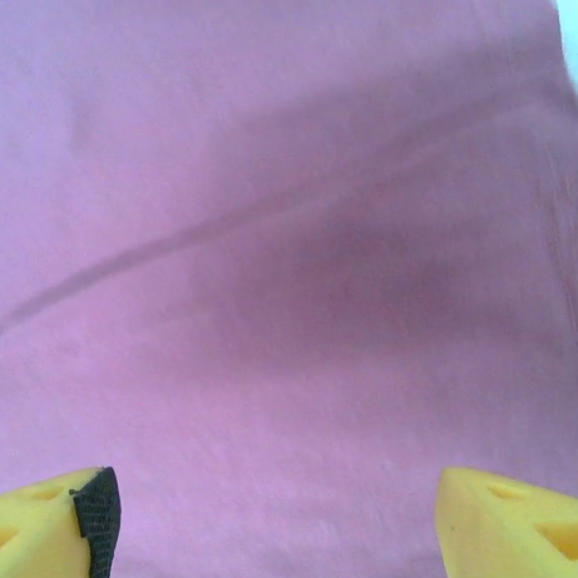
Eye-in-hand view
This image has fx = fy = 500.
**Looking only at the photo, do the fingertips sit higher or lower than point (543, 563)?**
Higher

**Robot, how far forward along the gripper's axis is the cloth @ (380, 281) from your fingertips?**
Approx. 0.074 metres

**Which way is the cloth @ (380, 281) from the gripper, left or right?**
Right

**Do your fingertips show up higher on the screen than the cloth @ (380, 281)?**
No

